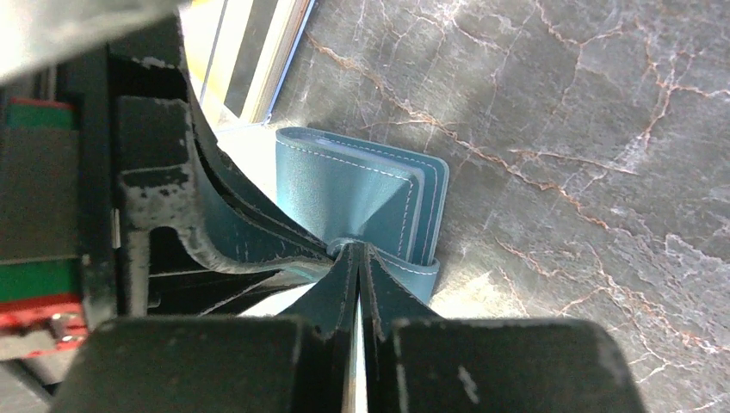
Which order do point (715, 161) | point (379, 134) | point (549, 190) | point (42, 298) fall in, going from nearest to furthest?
point (42, 298)
point (715, 161)
point (549, 190)
point (379, 134)

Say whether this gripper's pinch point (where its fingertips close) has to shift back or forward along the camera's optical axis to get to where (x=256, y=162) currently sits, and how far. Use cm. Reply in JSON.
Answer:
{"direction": "forward", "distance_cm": 5.0}

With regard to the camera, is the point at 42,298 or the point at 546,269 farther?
the point at 546,269

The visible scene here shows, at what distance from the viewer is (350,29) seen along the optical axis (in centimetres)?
14.6

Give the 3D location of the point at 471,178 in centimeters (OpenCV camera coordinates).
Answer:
(3.9, -1.1, 13.6)

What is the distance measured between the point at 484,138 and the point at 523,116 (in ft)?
0.048

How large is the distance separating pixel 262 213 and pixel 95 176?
0.067 m

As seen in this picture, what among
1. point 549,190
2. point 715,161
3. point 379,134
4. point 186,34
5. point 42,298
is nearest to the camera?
point 42,298

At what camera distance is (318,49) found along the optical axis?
15.7 cm

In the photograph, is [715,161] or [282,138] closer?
[715,161]

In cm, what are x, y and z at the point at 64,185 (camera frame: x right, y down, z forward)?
(-3.7, -0.3, 4.6)

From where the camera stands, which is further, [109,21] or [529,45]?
[529,45]

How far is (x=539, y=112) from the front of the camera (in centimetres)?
11.7

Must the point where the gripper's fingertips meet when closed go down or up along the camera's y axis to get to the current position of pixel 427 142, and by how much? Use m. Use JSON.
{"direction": "up", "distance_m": 0.042}

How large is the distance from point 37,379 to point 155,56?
0.201ft

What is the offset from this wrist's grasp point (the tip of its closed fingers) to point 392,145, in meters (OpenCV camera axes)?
(0.013, -0.042, 0.001)

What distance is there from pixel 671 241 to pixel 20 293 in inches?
5.66

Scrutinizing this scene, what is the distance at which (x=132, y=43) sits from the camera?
62 mm

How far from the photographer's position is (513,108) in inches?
4.77

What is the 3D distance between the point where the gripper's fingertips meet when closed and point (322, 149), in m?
0.043

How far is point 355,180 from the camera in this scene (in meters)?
0.143

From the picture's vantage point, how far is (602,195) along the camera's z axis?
0.374ft

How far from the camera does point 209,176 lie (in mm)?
91

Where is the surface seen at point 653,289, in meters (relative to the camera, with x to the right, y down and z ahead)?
(0.090, 0.025, 0.113)

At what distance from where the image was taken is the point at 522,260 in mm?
134

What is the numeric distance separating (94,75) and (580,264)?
137 millimetres

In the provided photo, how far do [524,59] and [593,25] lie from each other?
0.019 m
